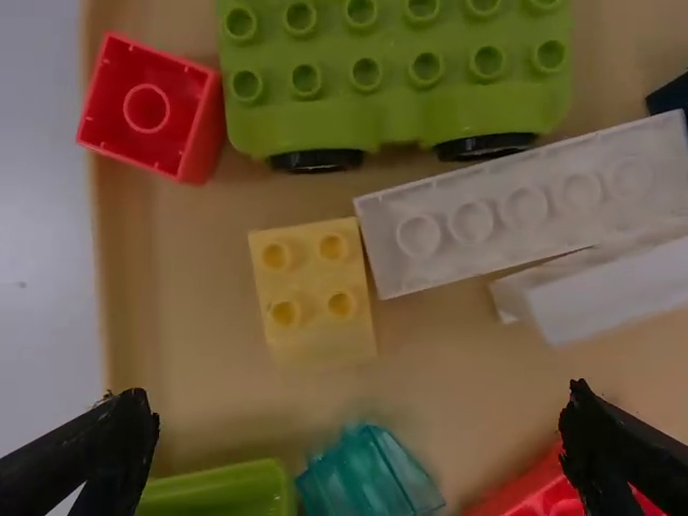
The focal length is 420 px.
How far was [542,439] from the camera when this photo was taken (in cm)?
14.7

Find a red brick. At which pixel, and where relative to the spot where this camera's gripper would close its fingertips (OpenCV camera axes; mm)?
(151, 109), offset (-61, -80, 29)

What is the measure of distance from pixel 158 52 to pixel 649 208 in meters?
0.148

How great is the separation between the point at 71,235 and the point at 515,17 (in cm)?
15.6

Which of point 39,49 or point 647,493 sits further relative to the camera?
point 39,49

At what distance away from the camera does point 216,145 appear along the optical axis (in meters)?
0.132

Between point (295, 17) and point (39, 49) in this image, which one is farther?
point (39, 49)

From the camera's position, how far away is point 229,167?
0.457 ft

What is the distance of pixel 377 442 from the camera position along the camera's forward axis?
0.143 m

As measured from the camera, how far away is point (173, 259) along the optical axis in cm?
14.3

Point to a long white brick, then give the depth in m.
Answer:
(515, 203), 0.126 m

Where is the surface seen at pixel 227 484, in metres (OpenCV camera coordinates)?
(-0.042, 0.074, 0.139)

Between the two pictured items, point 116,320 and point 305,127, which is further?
point 116,320

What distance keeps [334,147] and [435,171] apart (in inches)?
1.63

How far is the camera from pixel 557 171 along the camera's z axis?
12.5 cm

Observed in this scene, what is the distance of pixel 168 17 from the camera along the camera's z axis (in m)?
0.134

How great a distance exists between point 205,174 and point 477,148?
0.271 feet

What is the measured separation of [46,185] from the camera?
0.143 metres

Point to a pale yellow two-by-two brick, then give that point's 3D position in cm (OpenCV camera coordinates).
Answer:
(314, 289), at (-1.1, 0.8, 12.0)

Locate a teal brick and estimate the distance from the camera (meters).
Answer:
(372, 473), 0.140 meters

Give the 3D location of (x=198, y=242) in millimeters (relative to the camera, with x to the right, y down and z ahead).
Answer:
(-53, -7, 142)
